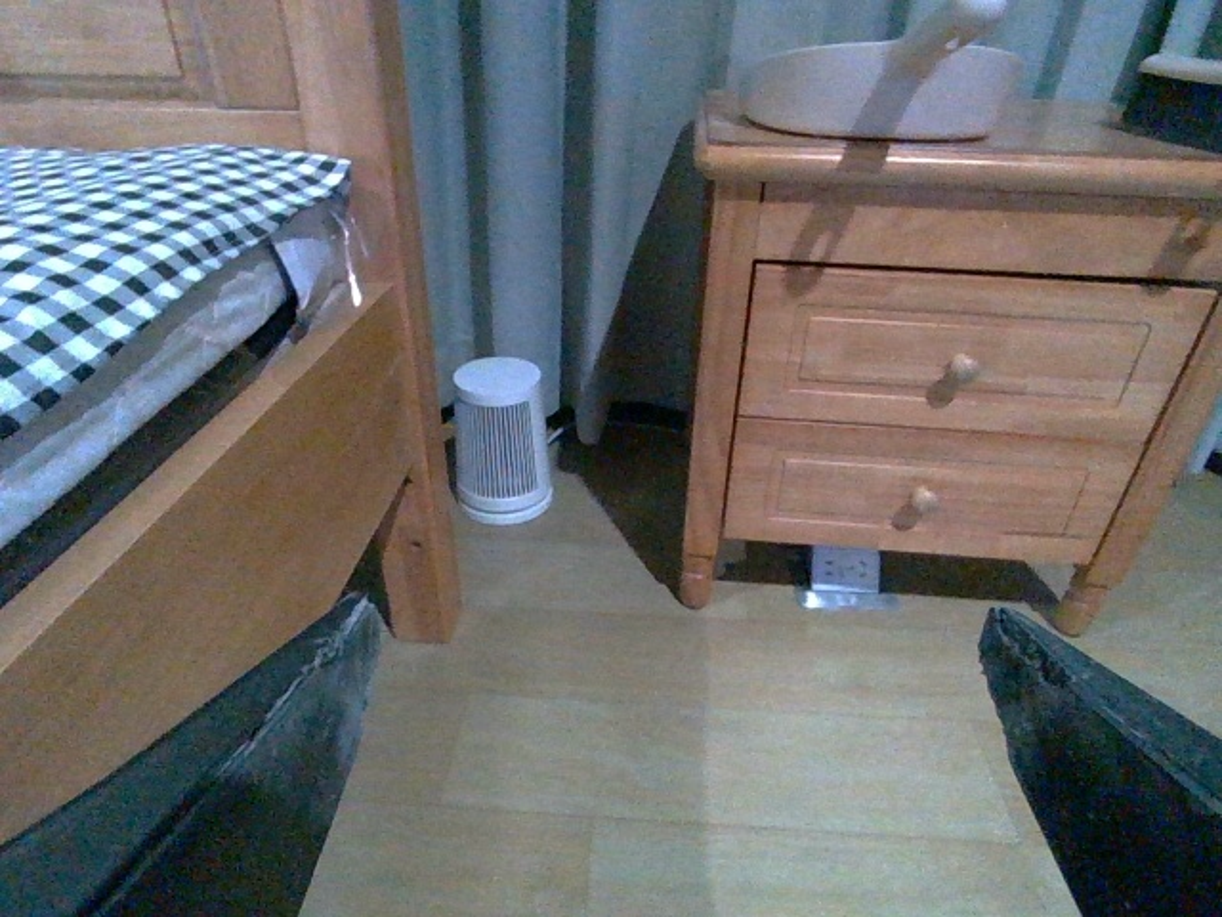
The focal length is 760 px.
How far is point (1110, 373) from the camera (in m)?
0.668
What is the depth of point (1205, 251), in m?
0.606
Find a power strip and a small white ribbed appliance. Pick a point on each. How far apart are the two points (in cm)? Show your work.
Power strip: pixel (841, 574), depth ≈ 89.8 cm
Small white ribbed appliance: pixel (503, 438), depth ≈ 91.6 cm
Gap in the image plane ≈ 43.1 cm
Depth gap = 91.6 - 89.8 = 1.8 cm
Distance = √(gap in the image plane² + depth gap²) = √(43.1² + 1.8²) = 43.1 cm
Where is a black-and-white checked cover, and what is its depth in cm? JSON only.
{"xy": [117, 247], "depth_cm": 34.4}
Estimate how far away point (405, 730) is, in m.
0.723
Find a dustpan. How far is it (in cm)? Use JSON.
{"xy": [879, 86], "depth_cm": 57.9}
